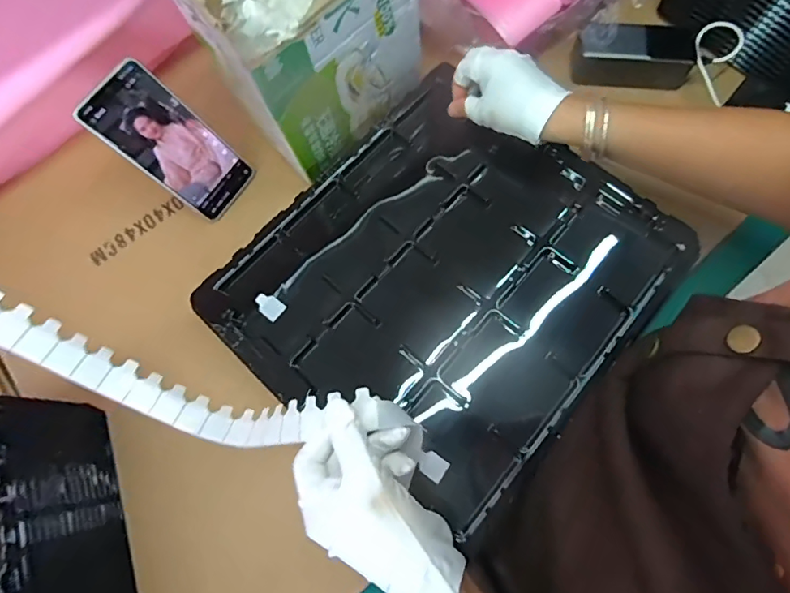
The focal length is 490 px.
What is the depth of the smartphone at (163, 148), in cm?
51.1
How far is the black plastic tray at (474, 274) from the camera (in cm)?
48.6
